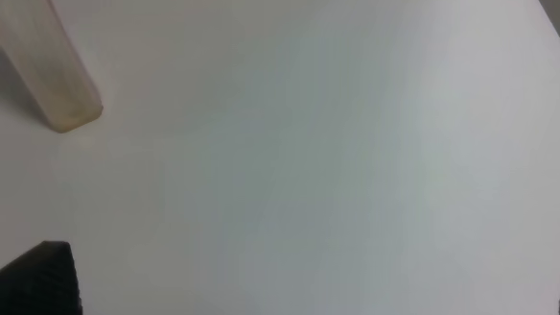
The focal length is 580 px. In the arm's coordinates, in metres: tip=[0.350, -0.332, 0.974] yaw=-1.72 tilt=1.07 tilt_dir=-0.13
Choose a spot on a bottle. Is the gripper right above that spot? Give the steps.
Bottle: at (36, 46)
Where the gripper would land: below the image
Error right in the image ≈ -0.212 m
Error up in the image ≈ 0.288 m
Image right, in the arm's axes = (cos(yaw), sin(yaw)) = (cos(-1.72), sin(-1.72)) = (-0.149, -0.989)
Image up, in the arm's axes = (-sin(yaw), cos(yaw)) = (0.989, -0.149)
Move = error right × image right + error up × image up = -0.212 × (-0.149, -0.989) + 0.288 × (0.989, -0.149) = (0.316, 0.167) m
Goal = tip + move = (0.350, -0.332) + (0.316, 0.167) = (0.666, -0.165) m
Length of the move = √(0.316² + 0.167²) = 0.357 m
Lined up (within 0.02 m)? 0.357 ≥ 0.02, so no
